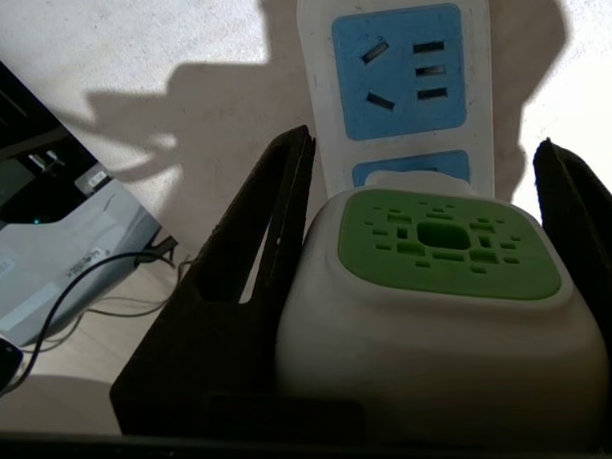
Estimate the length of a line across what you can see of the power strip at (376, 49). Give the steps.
Physical size ~ 5.5 cm
Edge pixels: (304, 52), (490, 46)
Size in pixels = sqrt((490 - 304)**2 + (52 - 46)**2) = 186 px
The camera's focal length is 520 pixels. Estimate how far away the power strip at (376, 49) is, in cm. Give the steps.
Depth = focal length * physical size / size in pixels = 520 * 5.5 / 186 = 15.4 cm
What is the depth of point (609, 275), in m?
0.086
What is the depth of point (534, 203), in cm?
20.8
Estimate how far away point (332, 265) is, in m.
0.080
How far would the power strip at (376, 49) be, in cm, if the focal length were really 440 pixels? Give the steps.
Depth = focal length * physical size / size in pixels = 440 * 5.5 / 186 = 13.0 cm
